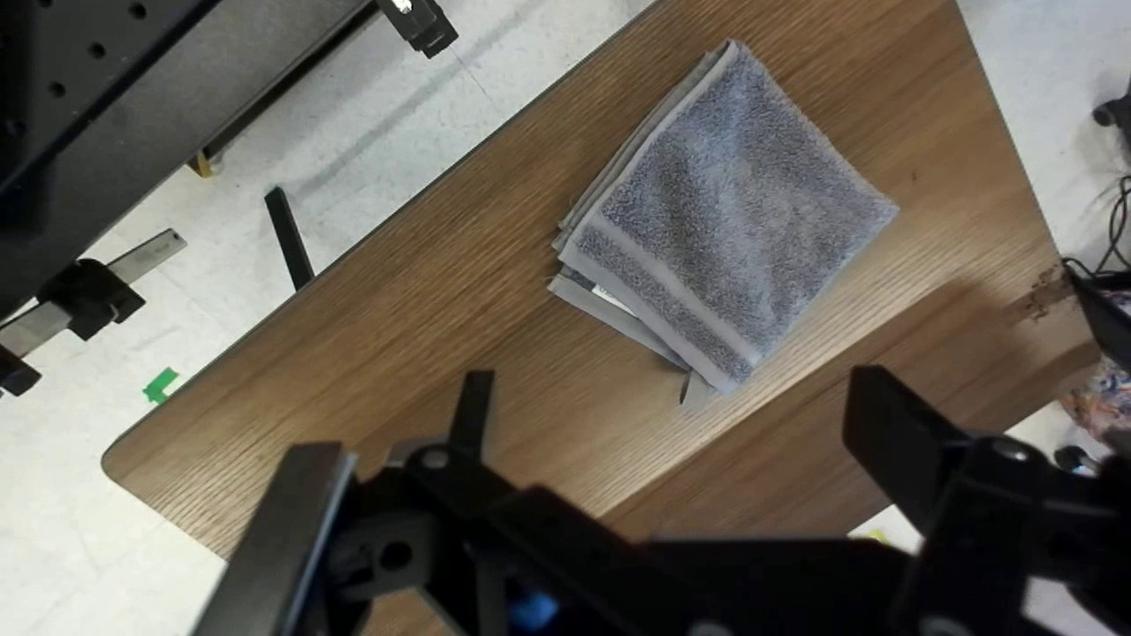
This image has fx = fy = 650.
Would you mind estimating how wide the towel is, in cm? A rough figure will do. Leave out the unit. 18
